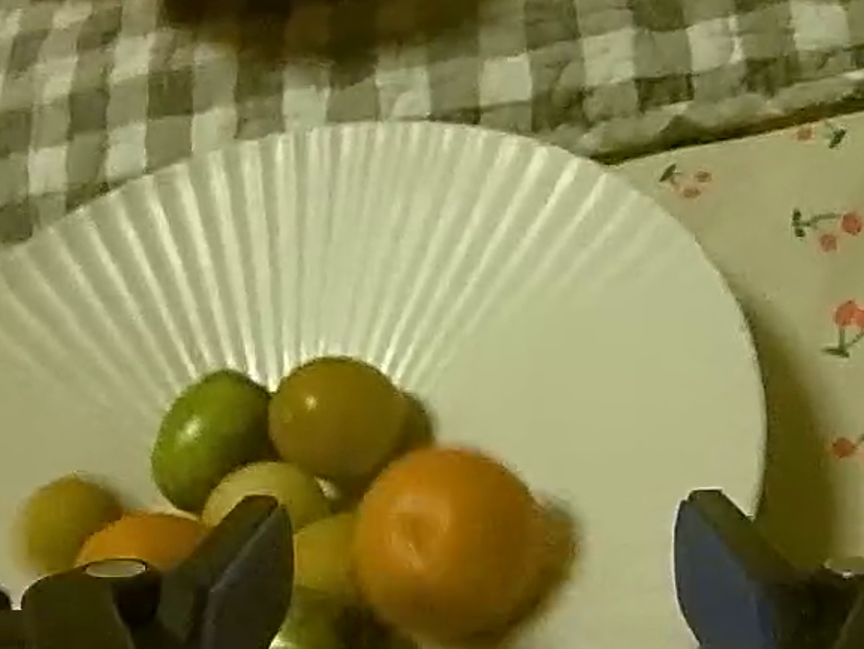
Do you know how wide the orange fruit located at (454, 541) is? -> I'd say 3.5 cm.
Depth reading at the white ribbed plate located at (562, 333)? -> 24.3 cm or so.
